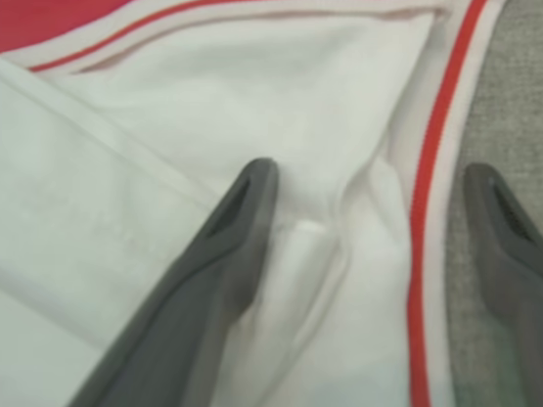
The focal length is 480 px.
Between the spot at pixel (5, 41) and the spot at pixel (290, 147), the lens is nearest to the spot at pixel (290, 147).
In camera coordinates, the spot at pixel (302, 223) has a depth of 9.7 centimeters.
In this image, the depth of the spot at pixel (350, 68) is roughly 10.0 centimeters.
